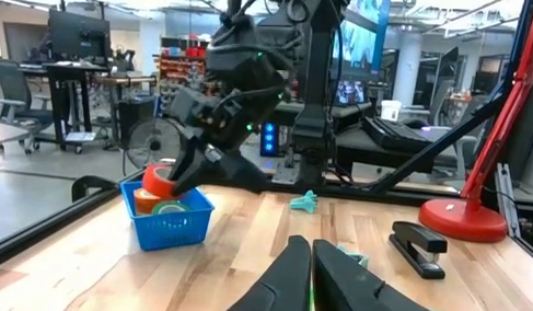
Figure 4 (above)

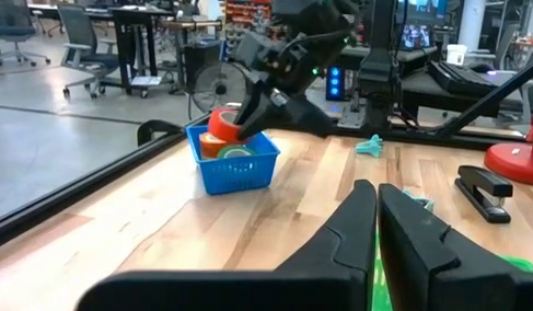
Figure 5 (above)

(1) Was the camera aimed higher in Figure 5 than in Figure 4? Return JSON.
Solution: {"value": "no"}
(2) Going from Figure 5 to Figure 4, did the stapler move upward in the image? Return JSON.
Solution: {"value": "no"}
